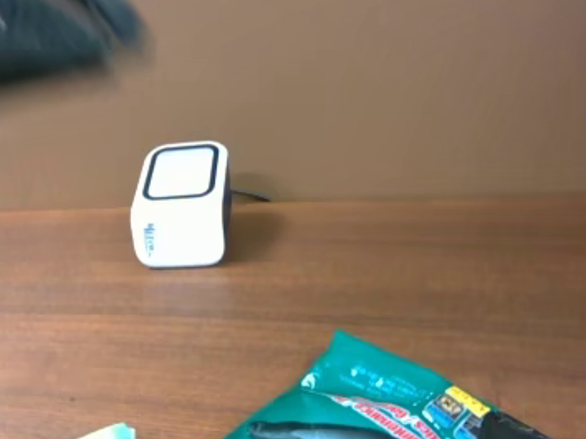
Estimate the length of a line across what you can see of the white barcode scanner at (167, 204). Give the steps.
Physical size ~ 9.4 cm
Endpoints: (133, 204), (230, 204)
Size in pixels = 230 - 133 = 97 px
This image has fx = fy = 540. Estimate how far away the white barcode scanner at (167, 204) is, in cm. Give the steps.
Distance = focal length * physical size / size in pixels = 540 * 9.4 / 97 = 52.3 cm
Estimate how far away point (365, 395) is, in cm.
30.8
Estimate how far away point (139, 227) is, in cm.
50.6
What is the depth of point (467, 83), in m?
0.525
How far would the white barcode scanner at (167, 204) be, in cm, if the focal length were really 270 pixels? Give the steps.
Distance = focal length * physical size / size in pixels = 270 * 9.4 / 97 = 26.2 cm
